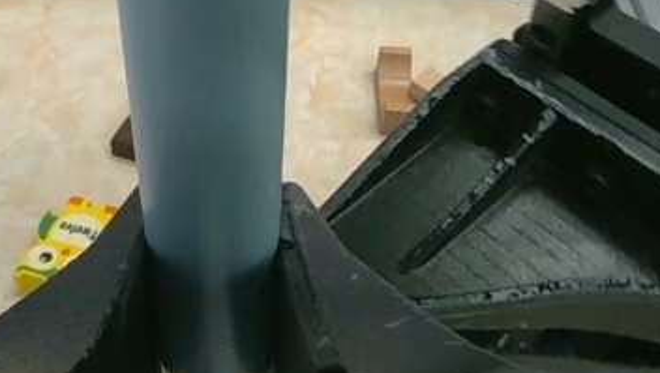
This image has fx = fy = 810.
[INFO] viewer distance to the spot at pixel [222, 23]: 7.7 centimetres.
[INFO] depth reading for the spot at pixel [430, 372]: 7.3 centimetres.
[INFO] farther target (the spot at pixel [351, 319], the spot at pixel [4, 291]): The spot at pixel [4, 291].
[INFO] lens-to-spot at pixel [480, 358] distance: 7.8 centimetres.
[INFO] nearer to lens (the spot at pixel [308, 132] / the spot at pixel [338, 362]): The spot at pixel [338, 362].
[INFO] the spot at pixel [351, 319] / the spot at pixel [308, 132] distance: 51.0 centimetres.
